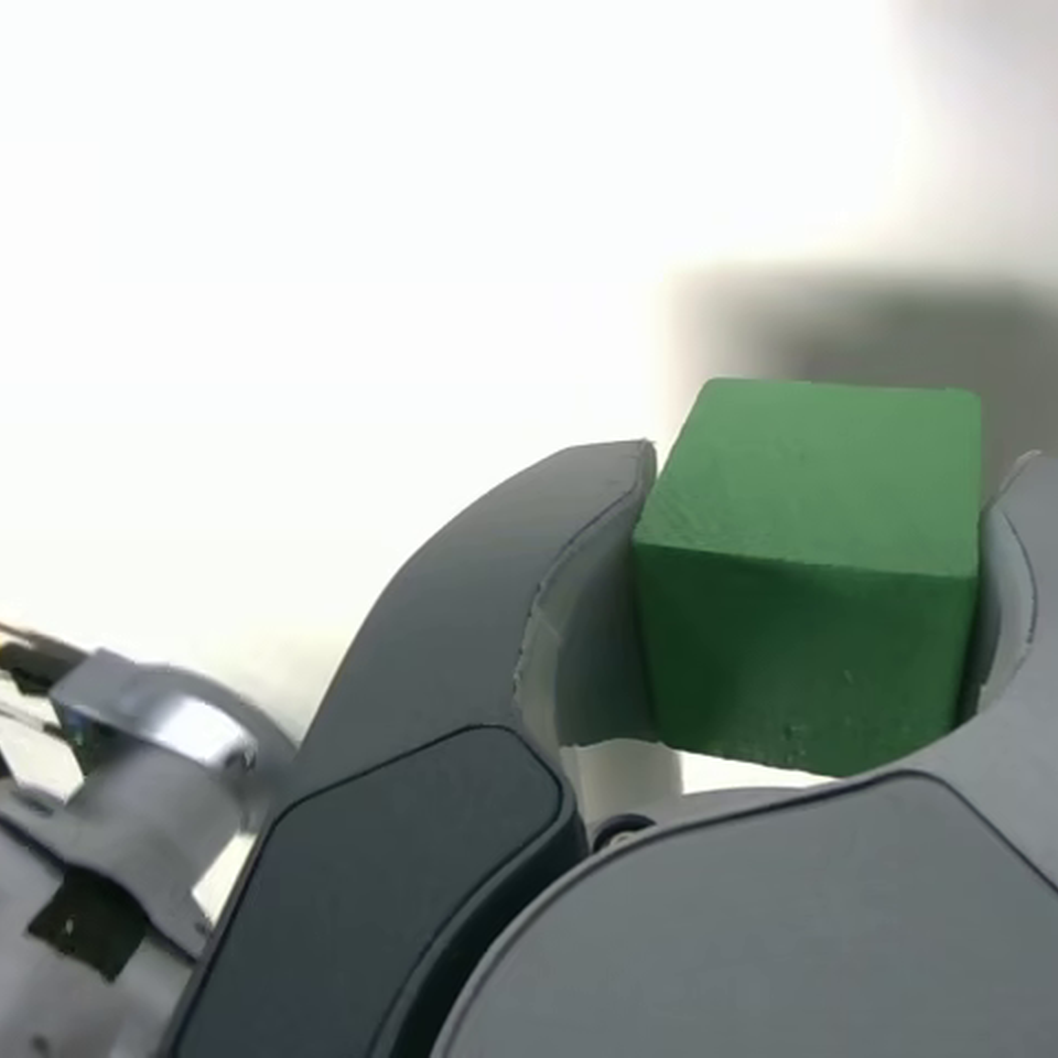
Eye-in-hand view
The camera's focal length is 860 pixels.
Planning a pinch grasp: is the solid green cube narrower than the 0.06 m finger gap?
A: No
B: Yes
B
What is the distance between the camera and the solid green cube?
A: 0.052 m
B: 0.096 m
B
